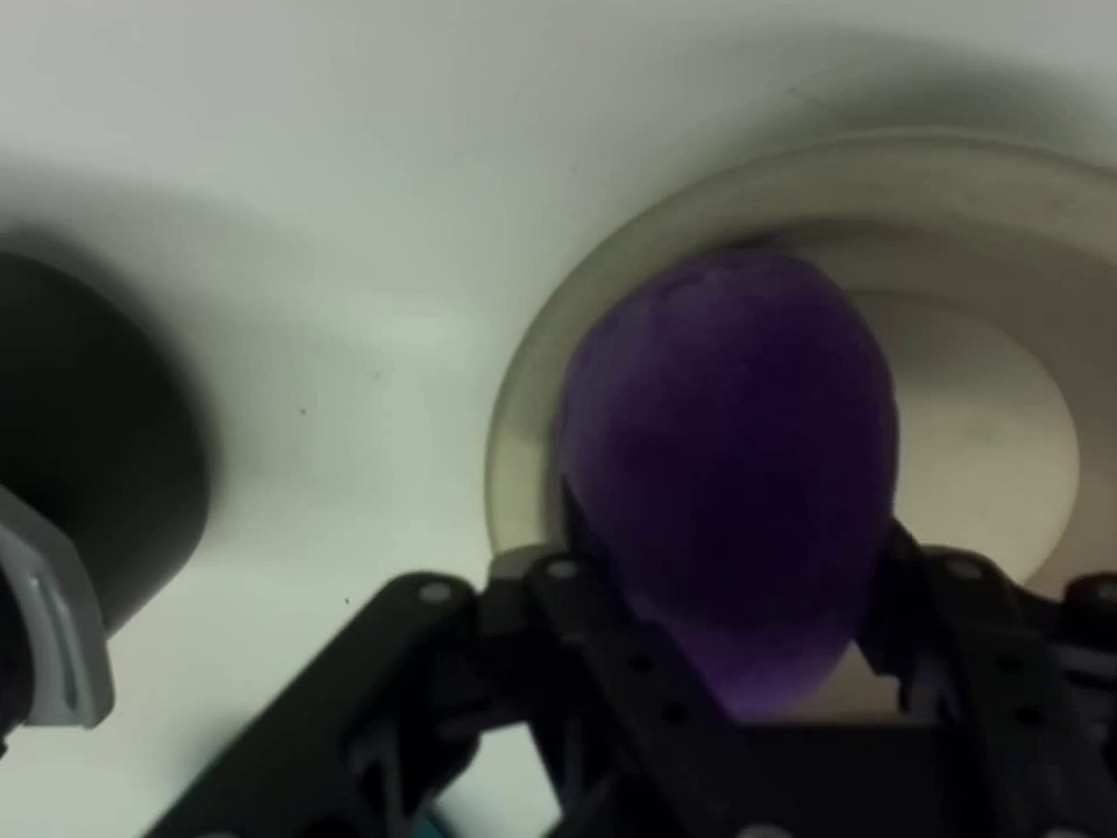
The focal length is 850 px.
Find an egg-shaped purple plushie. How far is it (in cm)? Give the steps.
Position in the image: (732, 454)
Endpoints: (612, 565), (890, 376)
Size in pixels = sqrt((890 - 612)^2 + (565 - 376)^2) = 336 px
Actual size ≈ 5.3 cm
Distance = focal length * actual size / size in pixels = 850 * 5.3 / 336 = 13.4 cm
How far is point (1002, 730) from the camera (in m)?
0.086
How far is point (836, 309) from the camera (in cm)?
13.6
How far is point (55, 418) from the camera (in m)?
0.193
